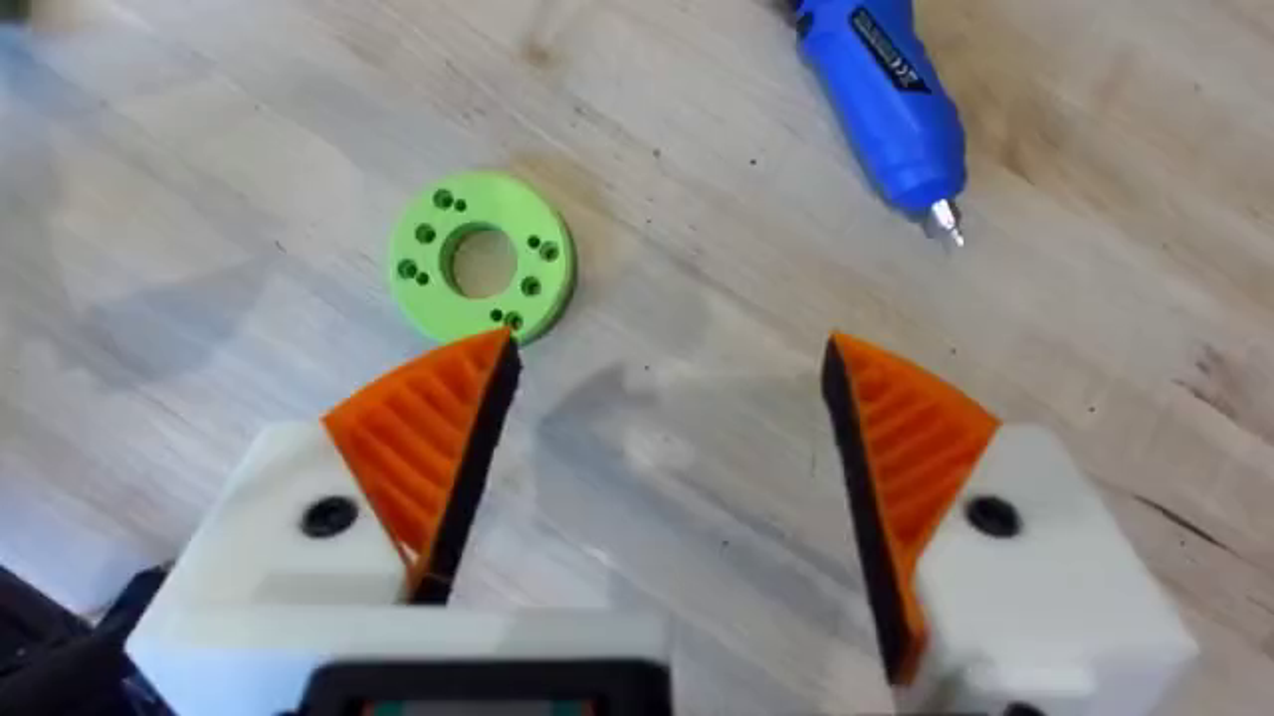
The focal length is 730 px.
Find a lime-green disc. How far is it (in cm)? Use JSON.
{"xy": [480, 199], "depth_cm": 35.6}
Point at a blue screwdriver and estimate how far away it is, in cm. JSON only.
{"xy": [860, 42], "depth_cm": 33.9}
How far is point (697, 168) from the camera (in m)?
0.38
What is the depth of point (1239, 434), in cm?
37.0
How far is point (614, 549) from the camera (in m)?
0.37
